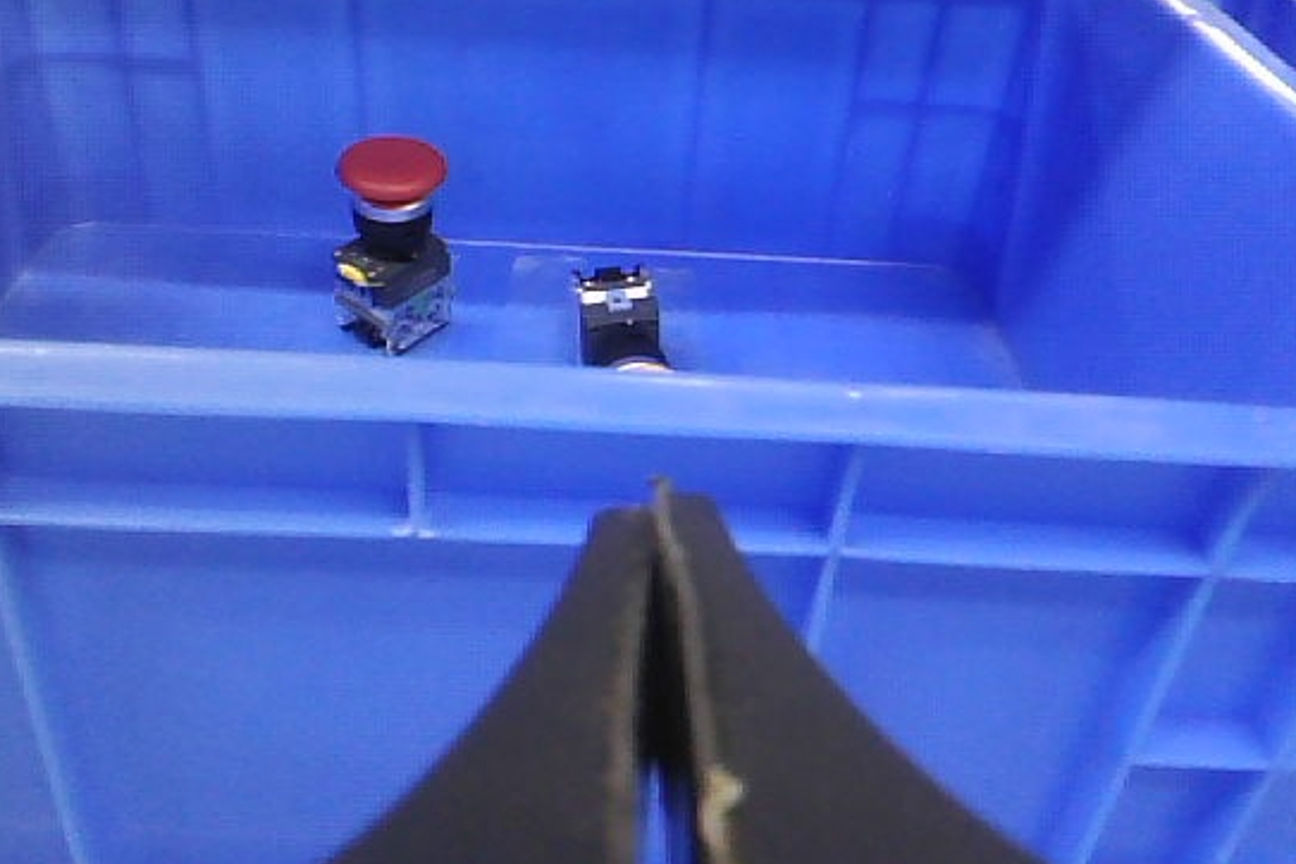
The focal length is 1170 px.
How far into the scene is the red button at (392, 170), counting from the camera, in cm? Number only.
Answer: 40.0
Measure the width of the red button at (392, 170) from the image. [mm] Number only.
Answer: 36
